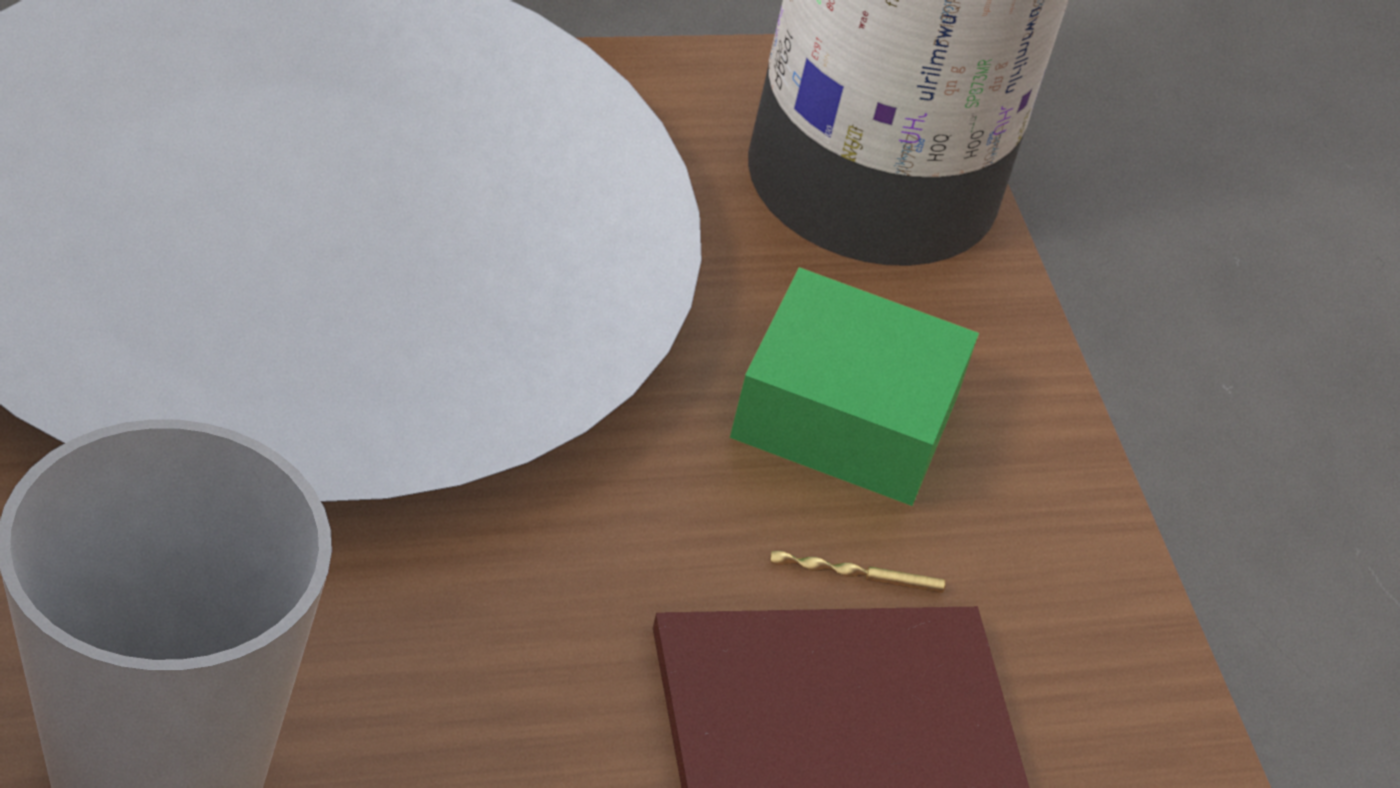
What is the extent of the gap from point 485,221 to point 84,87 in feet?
0.451

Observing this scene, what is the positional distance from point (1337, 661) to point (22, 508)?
0.391m

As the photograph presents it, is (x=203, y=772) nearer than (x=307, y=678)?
Yes

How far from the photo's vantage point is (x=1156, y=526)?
0.836 metres

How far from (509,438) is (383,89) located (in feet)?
0.563

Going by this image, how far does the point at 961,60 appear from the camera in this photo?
32.94 inches

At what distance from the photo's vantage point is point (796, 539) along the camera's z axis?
808mm

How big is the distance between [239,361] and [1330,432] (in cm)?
34.9

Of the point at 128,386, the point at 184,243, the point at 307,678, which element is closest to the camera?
the point at 307,678

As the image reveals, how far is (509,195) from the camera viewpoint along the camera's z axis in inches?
34.88

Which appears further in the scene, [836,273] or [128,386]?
[836,273]

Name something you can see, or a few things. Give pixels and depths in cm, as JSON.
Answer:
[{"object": "plate", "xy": [332, 230], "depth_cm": 86.1}]

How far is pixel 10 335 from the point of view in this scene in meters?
0.794

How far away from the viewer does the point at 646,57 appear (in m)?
0.953

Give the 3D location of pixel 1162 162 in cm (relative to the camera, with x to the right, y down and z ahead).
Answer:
(16.3, -8.2, 96.0)

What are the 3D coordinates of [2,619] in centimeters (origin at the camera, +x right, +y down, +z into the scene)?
(-19.0, 6.1, 74.1)

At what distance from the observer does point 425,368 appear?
826 mm

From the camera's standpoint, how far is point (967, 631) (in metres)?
0.785
